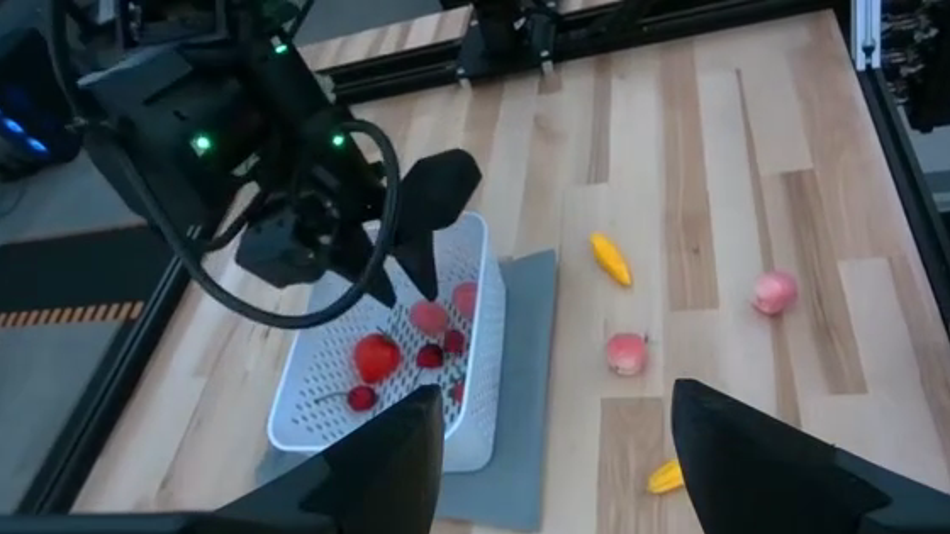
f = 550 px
Along the horizontal axis, does the tiny red fruit at [360, 395] sit right of the gripper? (Y/N)
N.
Which side should the gripper move toward to decrease its distance from the strawberry at [375, 355]?
Left.
Moving the gripper 18 cm ahead, are its fingertips carried past the strawberry at [375, 355]? (Y/N)
N.
